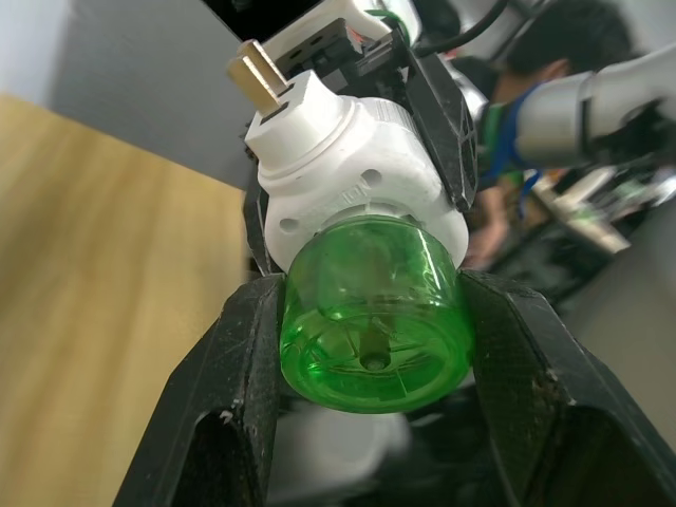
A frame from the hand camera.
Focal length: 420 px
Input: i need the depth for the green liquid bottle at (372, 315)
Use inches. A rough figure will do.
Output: 3 inches
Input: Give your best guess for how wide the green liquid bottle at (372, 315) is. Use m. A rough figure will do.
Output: 0.04 meters
